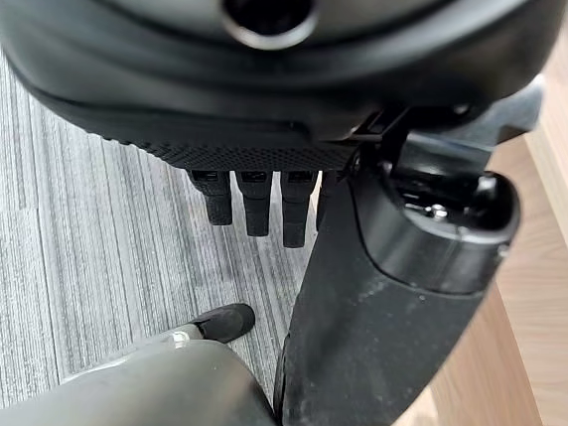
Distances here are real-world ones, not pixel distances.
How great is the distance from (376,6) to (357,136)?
0.025 meters

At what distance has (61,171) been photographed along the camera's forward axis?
1.884 ft

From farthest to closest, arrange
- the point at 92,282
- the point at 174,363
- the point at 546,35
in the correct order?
the point at 92,282
the point at 174,363
the point at 546,35

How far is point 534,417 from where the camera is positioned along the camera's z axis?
54.4 cm

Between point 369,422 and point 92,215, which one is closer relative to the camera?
point 369,422

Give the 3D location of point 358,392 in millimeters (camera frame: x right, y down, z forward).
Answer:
(18, 43, 71)

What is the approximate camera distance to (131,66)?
4.6 centimetres

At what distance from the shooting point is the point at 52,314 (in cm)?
51.0

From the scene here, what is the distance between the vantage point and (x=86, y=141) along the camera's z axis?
23.47 inches

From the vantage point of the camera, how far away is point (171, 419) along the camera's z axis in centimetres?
6.9

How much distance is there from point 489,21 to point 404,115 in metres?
0.017

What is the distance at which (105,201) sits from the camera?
1.881 feet

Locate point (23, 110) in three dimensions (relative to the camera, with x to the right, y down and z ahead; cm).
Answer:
(-50.5, -19.8, 59.1)

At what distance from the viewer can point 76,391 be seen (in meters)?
0.080

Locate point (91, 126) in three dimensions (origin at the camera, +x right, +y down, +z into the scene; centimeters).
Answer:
(-3.9, -1.7, 6.2)

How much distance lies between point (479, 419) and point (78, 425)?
0.681m

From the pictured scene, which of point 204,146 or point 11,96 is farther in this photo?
point 11,96

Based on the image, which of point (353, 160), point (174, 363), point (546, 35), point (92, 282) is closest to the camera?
point (546, 35)

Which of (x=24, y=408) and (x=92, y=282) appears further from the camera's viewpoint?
(x=92, y=282)

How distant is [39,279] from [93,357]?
16.6cm

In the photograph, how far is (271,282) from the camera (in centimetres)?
59.1

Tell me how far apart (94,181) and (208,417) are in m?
0.620

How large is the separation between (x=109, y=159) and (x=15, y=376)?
0.399 m
